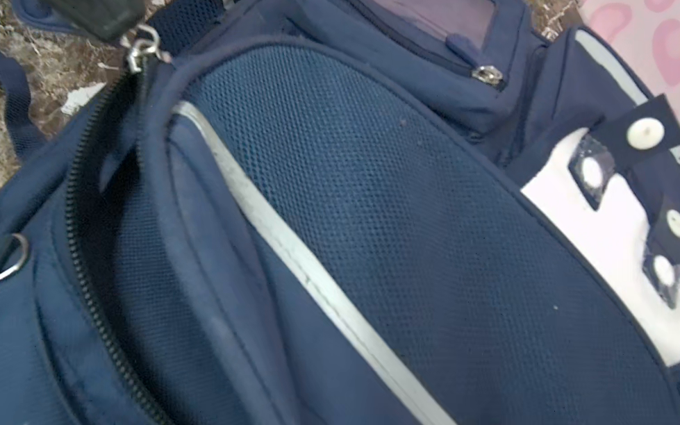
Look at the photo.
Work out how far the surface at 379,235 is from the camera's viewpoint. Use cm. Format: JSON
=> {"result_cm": 15.3}
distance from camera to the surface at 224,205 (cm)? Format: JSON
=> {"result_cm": 11.8}
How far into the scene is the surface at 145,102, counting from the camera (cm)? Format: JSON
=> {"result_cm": 12.2}
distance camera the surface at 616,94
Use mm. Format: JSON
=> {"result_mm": 311}
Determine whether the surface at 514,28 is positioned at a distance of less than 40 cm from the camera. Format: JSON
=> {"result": true}
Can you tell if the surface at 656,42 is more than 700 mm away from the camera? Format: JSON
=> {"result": false}
